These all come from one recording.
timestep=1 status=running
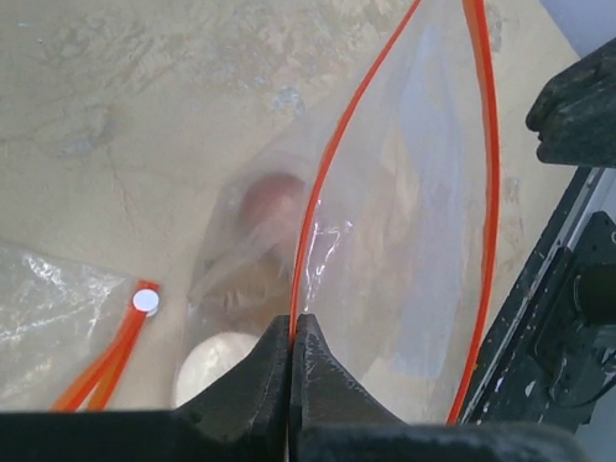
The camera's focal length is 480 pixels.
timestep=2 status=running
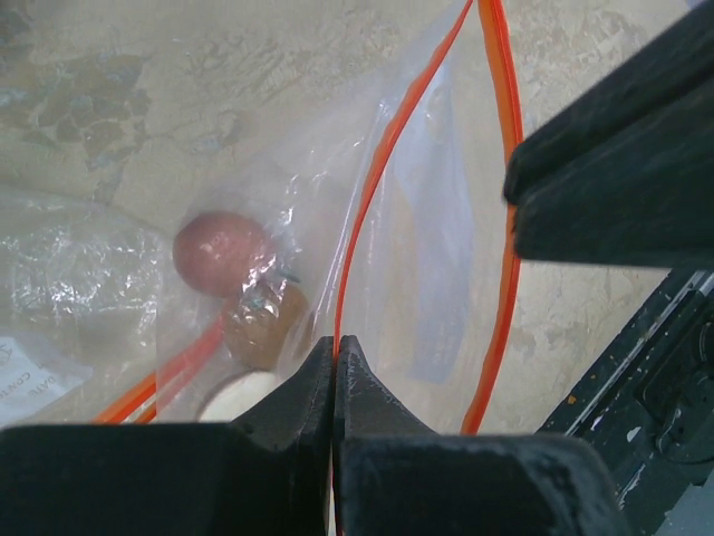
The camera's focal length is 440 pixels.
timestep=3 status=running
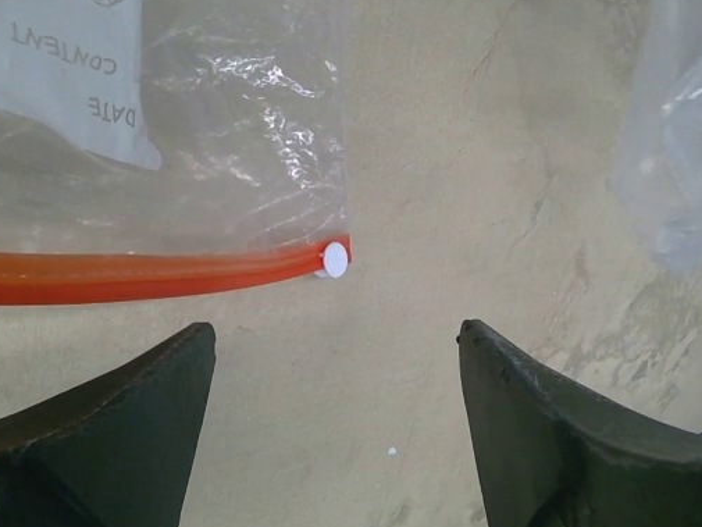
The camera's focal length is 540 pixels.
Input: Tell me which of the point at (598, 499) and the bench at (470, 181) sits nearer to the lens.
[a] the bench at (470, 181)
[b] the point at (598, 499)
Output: b
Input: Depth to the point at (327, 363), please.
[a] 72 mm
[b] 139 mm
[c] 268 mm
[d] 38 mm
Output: c
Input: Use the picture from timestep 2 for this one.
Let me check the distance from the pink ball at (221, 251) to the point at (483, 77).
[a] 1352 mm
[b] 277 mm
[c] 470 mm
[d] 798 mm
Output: b
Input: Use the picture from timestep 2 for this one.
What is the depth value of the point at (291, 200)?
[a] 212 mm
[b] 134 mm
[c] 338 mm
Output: c
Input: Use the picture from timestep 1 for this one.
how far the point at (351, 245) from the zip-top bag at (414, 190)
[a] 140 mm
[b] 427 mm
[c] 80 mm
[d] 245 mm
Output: c
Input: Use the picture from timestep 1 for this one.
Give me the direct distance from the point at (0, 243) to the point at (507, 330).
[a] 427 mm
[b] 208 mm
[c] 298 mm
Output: a
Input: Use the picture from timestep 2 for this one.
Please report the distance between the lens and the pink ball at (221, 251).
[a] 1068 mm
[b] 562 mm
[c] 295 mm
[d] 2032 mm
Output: c
